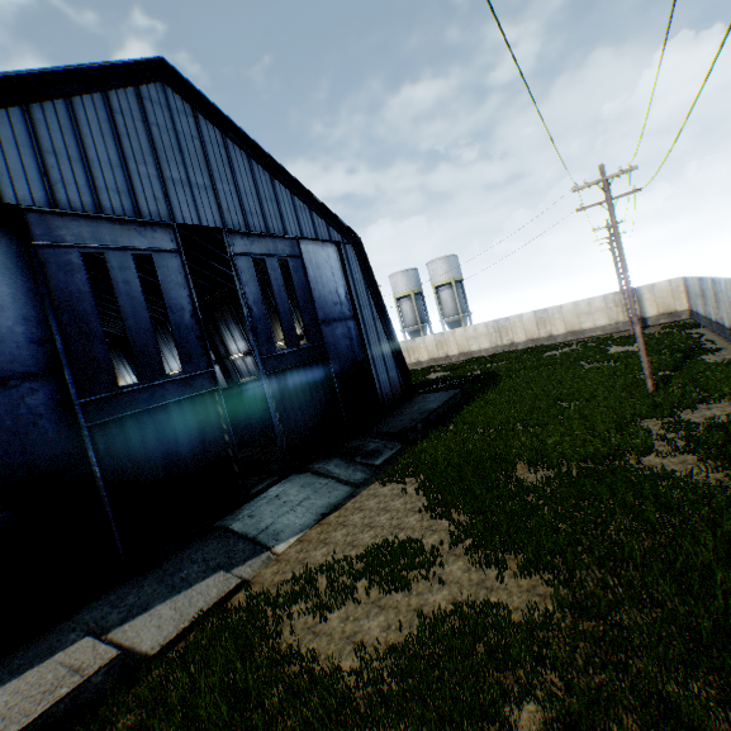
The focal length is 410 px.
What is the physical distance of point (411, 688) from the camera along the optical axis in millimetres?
6378

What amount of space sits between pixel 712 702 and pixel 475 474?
28.1ft

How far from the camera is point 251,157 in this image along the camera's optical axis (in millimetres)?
18627

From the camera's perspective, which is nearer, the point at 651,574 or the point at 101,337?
the point at 651,574

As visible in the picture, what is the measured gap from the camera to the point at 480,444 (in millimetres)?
16315

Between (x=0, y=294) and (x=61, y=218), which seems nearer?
(x=0, y=294)

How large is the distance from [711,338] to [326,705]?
30.5 m

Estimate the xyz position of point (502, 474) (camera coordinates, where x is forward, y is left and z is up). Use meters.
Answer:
(12.67, -4.20, -3.35)

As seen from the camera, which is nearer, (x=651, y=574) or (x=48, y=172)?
(x=651, y=574)

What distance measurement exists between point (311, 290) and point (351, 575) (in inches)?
550

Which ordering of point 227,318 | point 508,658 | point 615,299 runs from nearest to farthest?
point 508,658 → point 227,318 → point 615,299

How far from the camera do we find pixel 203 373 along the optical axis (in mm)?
14455

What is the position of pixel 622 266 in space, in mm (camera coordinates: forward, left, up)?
(17007, -10647, 4110)

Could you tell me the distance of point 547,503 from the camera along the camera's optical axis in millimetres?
10739

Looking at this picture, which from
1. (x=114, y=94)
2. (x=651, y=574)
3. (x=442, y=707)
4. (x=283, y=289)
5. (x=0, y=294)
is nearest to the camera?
(x=442, y=707)

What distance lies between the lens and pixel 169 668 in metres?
8.08

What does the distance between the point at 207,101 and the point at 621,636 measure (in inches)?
830

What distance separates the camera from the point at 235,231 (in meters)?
16.8

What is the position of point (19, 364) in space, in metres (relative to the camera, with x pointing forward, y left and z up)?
(10.56, 9.21, 0.04)

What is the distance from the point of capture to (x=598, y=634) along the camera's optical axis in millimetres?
6478

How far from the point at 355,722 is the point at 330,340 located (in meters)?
16.8

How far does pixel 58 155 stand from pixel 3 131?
130 cm

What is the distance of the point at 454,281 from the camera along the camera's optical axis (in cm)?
5089
